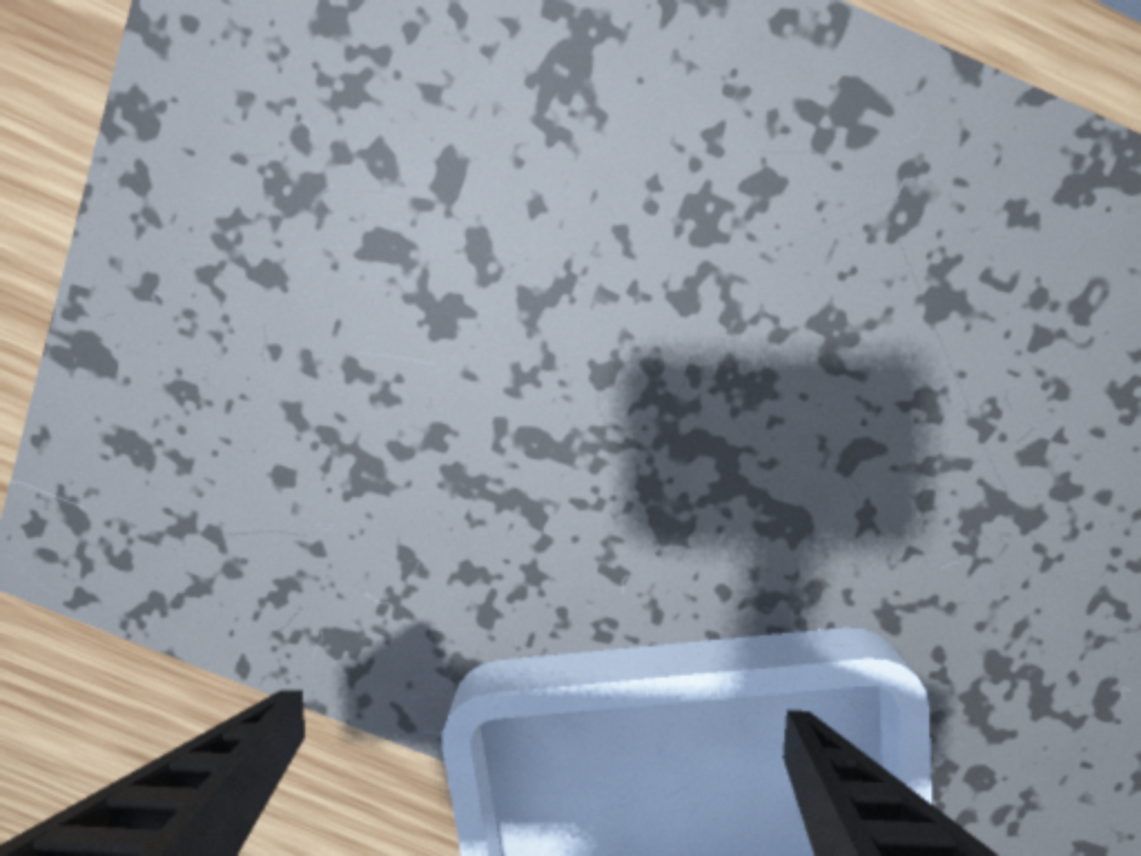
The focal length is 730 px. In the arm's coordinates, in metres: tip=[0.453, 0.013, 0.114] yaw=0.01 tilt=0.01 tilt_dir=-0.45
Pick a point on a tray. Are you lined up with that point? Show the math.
Tray: at (669, 754)
Spot straight below the gripper: (560, 571)
Offset right in the image ≈ 0.032 m
Offset up in the image ≈ -0.055 m
Image right, in the arm's axes = (cos(yaw), sin(yaw)) = (cos(0.01), sin(0.01)) = (1.000, 0.010)
Image up, in the arm's axes = (-sin(yaw), cos(yaw)) = (-0.010, 1.000)
Move = offset right · image right + offset up · image up = 0.032 · (1.000, 0.010) + (-0.055) · (-0.010, 1.000) = (0.033, -0.055) m
Target = tip + move = (0.453, 0.013) + (0.033, -0.055) = (0.486, -0.042) m
Length of the move = √(0.033² + (-0.055)²) = 0.064 m
Lined up (within 0.02 m)? 0.064 ≥ 0.02, so no
